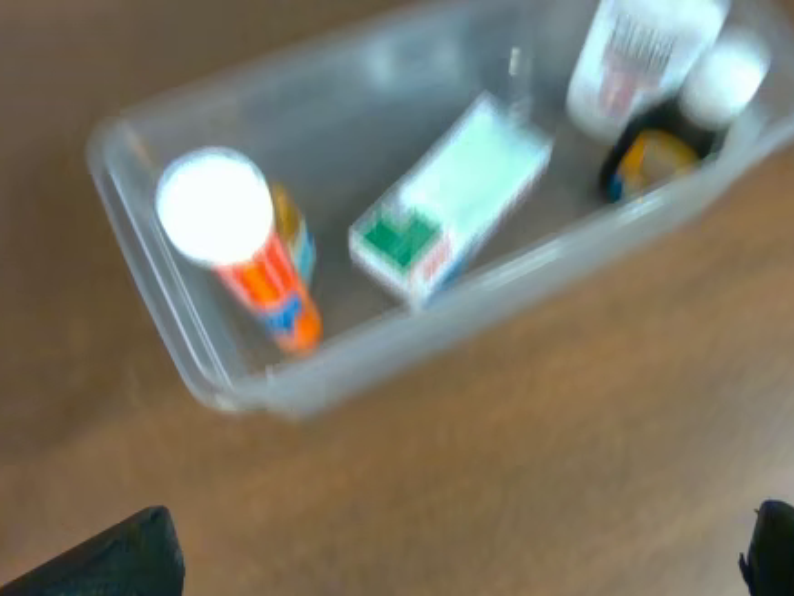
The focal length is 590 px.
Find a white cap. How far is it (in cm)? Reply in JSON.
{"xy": [211, 200], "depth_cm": 19.2}
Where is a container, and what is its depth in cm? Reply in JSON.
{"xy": [342, 108], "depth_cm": 29.5}
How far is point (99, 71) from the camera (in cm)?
36.6
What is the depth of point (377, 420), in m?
0.32
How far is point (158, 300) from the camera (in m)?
0.23
